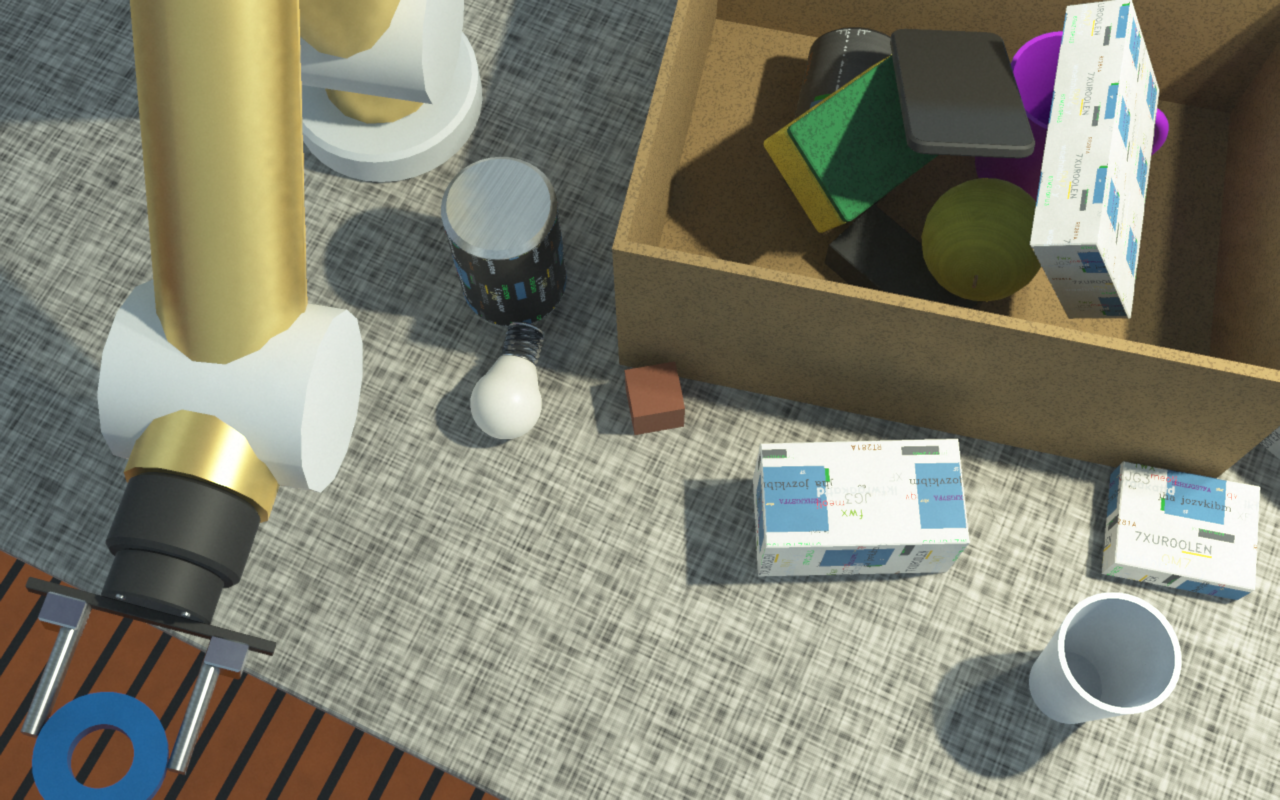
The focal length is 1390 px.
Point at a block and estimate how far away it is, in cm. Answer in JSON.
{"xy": [655, 398], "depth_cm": 90.8}
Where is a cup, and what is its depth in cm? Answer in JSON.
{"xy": [1106, 661], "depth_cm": 85.4}
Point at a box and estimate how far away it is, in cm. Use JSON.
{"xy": [1096, 162], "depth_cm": 78.0}
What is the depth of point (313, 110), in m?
0.99
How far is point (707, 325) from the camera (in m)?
0.86
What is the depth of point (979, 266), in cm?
88.0
